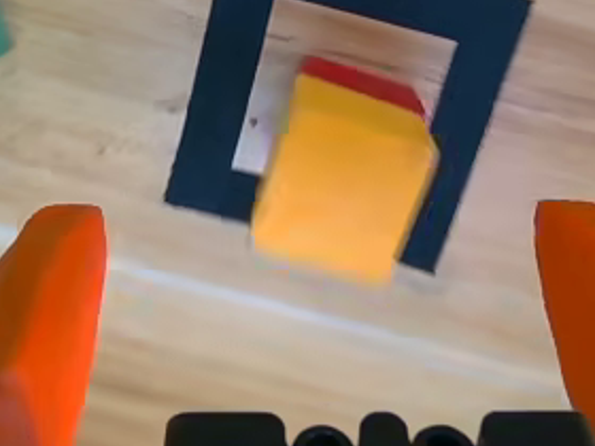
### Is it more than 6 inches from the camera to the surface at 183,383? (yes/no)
Yes

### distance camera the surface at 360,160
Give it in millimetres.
It's roughly 209 millimetres from the lens.

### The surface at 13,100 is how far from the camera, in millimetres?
290 millimetres or so.

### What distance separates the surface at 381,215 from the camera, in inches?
The surface at 381,215 sits about 8.4 inches away.

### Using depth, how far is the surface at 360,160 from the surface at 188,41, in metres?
That's roughly 0.100 metres.

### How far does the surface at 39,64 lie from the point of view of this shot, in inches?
I'd say 11.2 inches.

